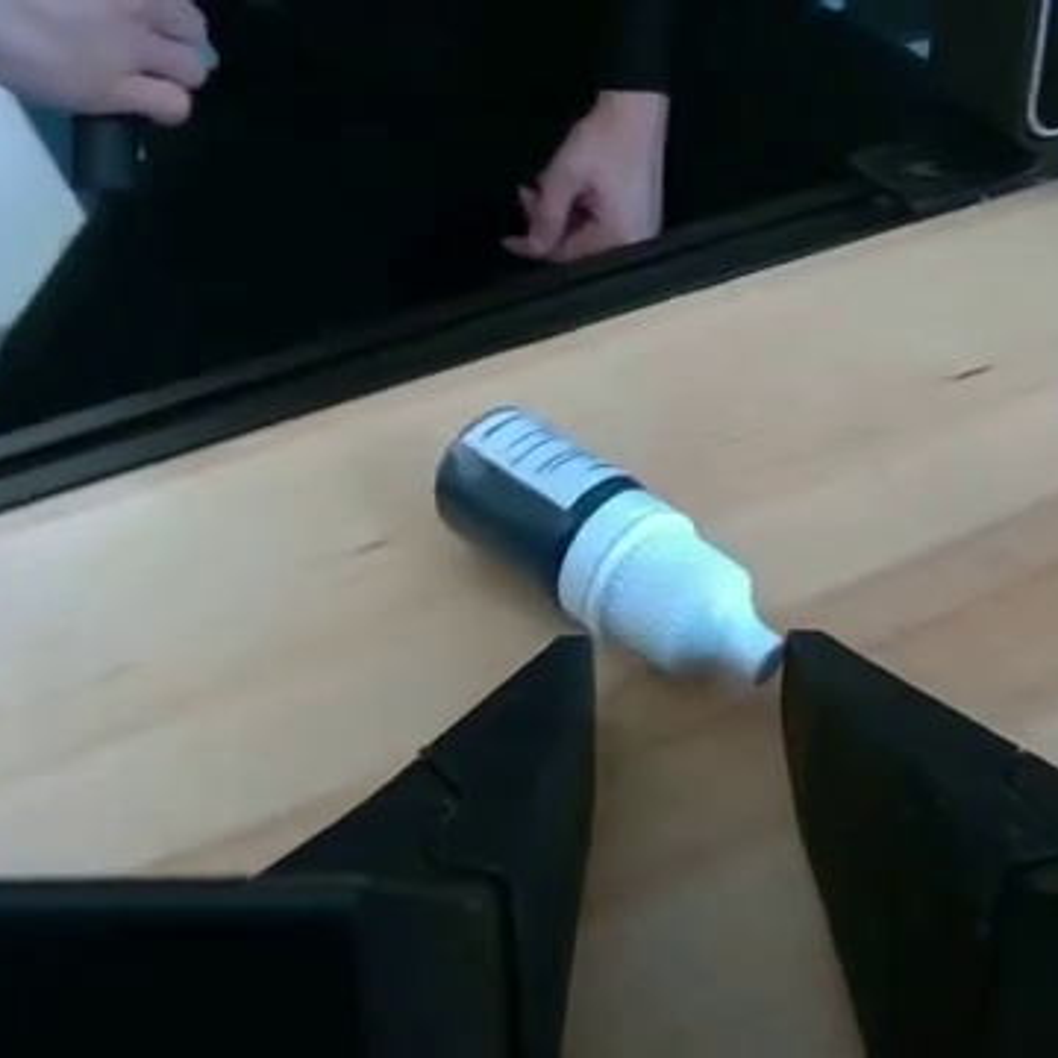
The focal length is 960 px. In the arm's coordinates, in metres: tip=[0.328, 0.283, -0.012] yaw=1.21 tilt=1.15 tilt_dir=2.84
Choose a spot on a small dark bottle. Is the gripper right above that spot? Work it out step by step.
Small dark bottle: pixel (598, 545)
Spot straight below the gripper: (711, 691)
Offset right in the picture ≈ -0.010 m
Offset up in the picture ≈ 0.010 m
Picture right, in the arm's axes = (cos(yaw), sin(yaw)) = (cos(1.21), sin(1.21)) = (0.353, 0.936)
Picture up, in the arm's axes = (-sin(yaw), cos(yaw)) = (-0.936, 0.353)
Move = offset right × picture right + offset up × picture up = -0.010 × (0.353, 0.936) + 0.010 × (-0.936, 0.353) = (-0.013, -0.006) m
New position = tip + move = (0.328, 0.283) + (-0.013, -0.006) = (0.315, 0.277) m
Length of the move = √((-0.013)² + (-0.006)²) = 0.014 m
Lined up (within 0.02 m)? 0.014 < 0.02, so yes
